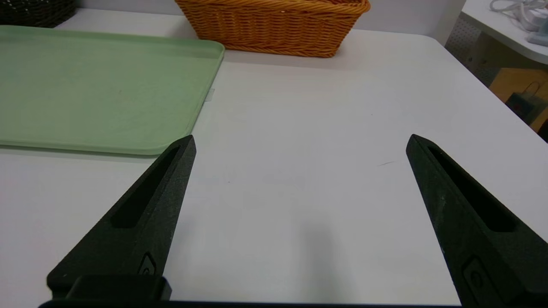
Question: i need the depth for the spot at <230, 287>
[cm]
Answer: 17.9 cm

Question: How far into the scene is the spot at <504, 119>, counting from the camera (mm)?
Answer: 350 mm

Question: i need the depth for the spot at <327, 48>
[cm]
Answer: 44.0 cm

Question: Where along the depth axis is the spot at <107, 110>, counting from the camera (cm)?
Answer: 31.0 cm

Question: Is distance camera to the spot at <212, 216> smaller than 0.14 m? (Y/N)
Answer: N

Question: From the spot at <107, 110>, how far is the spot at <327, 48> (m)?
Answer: 0.323 m

